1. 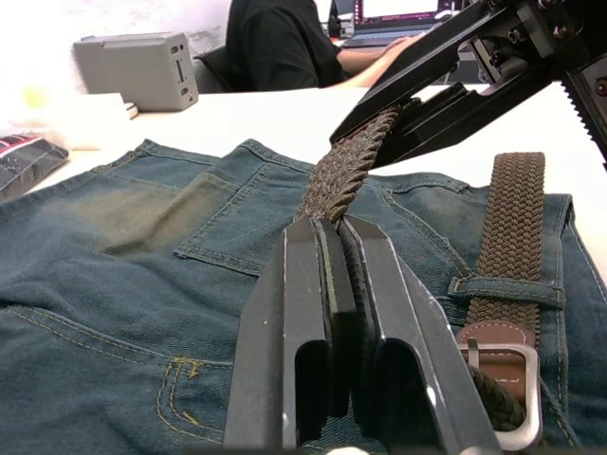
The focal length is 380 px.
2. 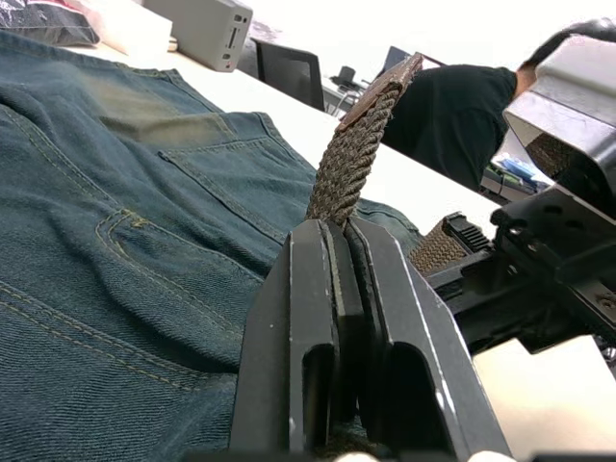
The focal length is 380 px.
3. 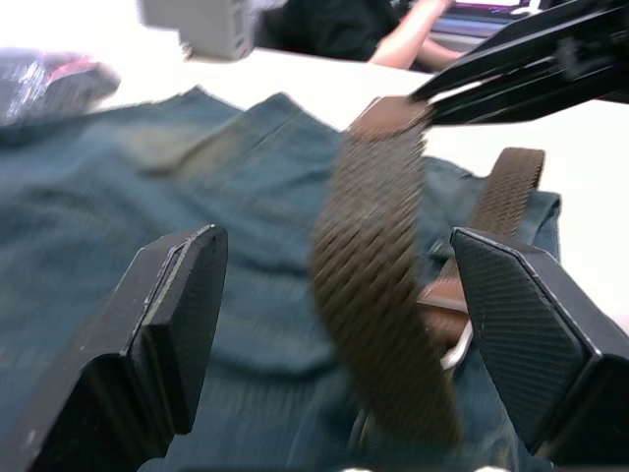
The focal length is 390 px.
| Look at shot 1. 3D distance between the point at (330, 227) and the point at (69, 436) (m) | 0.186 |
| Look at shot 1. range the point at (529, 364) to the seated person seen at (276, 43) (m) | 0.833 |
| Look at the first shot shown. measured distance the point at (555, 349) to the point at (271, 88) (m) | 0.769 |
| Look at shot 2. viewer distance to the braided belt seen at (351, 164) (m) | 0.106 |
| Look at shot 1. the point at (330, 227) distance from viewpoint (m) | 0.085 |
